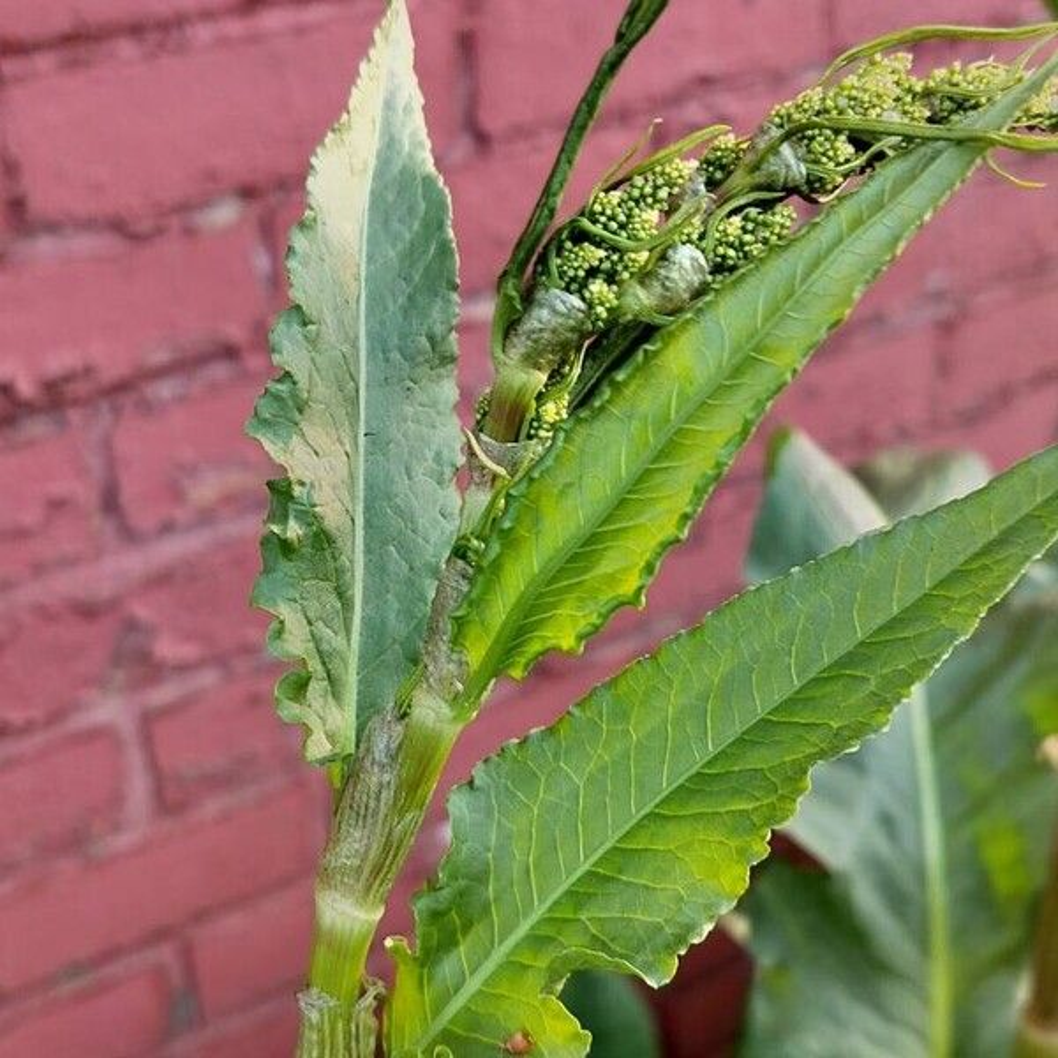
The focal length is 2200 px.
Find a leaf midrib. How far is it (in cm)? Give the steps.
Location: (362, 395)
Edge pixels: (351, 723), (394, 9)
Apparent size = √((394 − 351)² + (723 − 9)²) = 715 px
True size ≈ 13.6 cm
Distance from the camera = focal length × true size / apparent size = 2200 × 13.6 / 715 = 41.8 cm
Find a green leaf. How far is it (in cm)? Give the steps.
Location: (685, 417)
Edge pixels: (468, 655), (1044, 67)
Apparent size = √((1044 − 468)² + (655 − 67)²) = 823 px
True size ≈ 14.3 cm
Distance from the camera = focal length × true size / apparent size = 2200 × 14.3 / 823 = 38.2 cm
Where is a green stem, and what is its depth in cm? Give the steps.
Location: (376, 838)
Edge pixels: (312, 1057), (457, 559)
Apparent size = √((457 − 312)² + (1057 − 559)²) = 519 px
True size ≈ 9.6 cm
Distance from the camera = focal length × true size / apparent size = 2200 × 9.6 / 519 = 40.7 cm
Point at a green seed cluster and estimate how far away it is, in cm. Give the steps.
Location: (625, 224)
Edge pixels: (577, 295), (672, 159)
Apparent size = √((672 − 577)² + (295 − 159)²) = 166 px
True size ≈ 2.9 cm
Distance from the camera = focal length × true size / apparent size = 2200 × 2.9 / 166 = 38.4 cm
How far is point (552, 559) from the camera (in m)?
0.393
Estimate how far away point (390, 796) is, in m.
0.407
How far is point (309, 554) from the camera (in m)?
0.415
